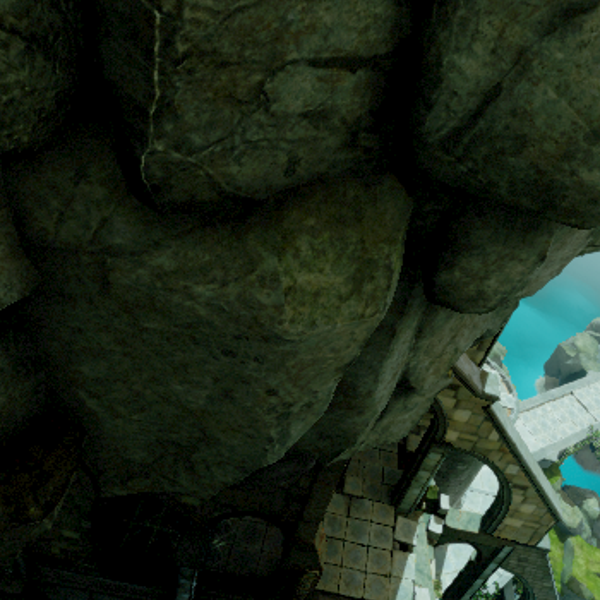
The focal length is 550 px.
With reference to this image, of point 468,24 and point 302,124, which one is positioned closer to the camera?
point 468,24

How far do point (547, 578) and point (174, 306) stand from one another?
25225 millimetres

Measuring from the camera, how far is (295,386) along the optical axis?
5648mm

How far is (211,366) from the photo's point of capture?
5435 mm

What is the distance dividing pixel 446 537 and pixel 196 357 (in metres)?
20.9

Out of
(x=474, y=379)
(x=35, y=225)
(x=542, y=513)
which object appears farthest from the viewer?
(x=542, y=513)

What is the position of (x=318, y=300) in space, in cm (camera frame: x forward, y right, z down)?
(468, 18, -1)

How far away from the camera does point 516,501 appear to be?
66.2 feet

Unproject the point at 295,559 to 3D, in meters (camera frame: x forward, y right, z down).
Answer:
(16.63, 0.04, 7.33)

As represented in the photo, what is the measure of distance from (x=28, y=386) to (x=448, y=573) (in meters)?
28.2

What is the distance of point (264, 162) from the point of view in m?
3.87

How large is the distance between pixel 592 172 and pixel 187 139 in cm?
281

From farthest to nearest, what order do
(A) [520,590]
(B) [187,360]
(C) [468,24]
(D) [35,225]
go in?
(A) [520,590]
(B) [187,360]
(D) [35,225]
(C) [468,24]

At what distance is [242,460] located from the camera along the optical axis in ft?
22.5

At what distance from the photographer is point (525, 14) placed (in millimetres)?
3179

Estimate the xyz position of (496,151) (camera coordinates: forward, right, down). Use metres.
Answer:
(3.86, 1.48, -1.12)

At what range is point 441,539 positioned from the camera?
75.1 ft

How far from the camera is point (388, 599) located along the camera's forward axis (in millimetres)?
19383

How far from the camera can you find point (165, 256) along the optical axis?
424 cm

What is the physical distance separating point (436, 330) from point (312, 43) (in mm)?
5374

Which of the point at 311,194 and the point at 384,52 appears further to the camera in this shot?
the point at 311,194

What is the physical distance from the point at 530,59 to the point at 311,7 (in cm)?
154

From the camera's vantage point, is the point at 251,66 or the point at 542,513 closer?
the point at 251,66
